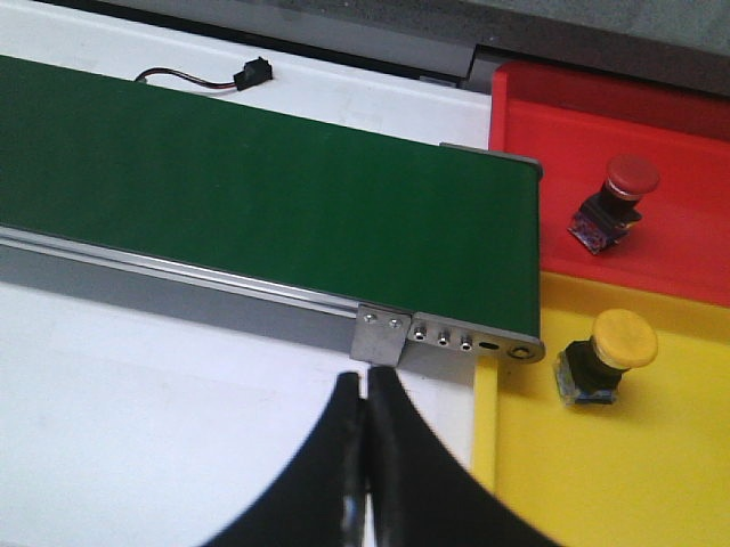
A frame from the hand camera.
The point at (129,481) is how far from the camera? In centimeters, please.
32.8 cm
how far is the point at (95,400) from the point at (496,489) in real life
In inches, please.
10.0 in
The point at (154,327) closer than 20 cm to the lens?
no
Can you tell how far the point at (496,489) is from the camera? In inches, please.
13.5 in
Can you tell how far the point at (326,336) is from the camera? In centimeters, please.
39.8 cm
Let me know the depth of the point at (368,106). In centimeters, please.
54.6 cm
